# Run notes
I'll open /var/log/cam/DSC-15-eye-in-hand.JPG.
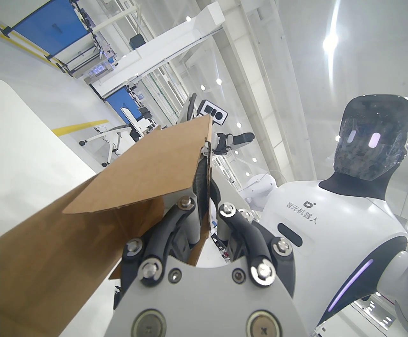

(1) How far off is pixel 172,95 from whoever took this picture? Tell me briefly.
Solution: Looks like 610 cm.
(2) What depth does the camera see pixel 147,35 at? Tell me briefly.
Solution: Looks like 459 cm.
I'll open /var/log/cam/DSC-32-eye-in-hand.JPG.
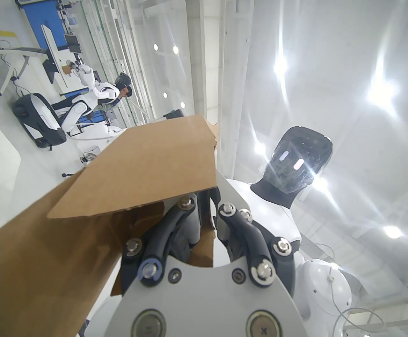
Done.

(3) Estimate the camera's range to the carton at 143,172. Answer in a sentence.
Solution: That's 9 cm.
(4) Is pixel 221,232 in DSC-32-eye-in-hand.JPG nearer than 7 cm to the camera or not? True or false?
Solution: False
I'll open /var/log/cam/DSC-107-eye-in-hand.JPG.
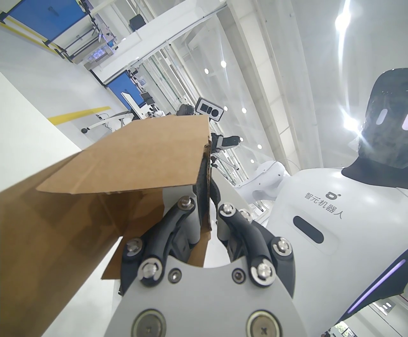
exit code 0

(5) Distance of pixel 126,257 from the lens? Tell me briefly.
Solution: Roughly 7 cm from the viewpoint.
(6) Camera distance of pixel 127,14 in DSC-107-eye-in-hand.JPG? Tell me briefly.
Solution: About 403 cm.
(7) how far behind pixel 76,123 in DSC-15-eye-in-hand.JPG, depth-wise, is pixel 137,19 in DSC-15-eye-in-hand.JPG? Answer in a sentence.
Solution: Depth difference is 201 cm.
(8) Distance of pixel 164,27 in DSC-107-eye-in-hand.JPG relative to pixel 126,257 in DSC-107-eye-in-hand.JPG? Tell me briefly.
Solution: Close to 544 cm.
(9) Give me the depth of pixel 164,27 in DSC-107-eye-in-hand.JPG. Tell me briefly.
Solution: 382 cm, roughly.
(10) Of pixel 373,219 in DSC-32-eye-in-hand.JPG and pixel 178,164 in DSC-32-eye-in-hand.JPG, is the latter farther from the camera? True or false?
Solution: False
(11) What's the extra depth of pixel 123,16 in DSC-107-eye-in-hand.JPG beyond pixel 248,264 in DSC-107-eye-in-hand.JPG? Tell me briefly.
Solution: Just about 396 cm.
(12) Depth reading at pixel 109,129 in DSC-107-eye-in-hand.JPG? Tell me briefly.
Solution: 284 cm.
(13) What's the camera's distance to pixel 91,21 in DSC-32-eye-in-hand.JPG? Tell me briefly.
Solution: About 402 cm.
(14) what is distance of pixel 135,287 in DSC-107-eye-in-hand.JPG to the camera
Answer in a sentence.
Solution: The depth is 5 cm.
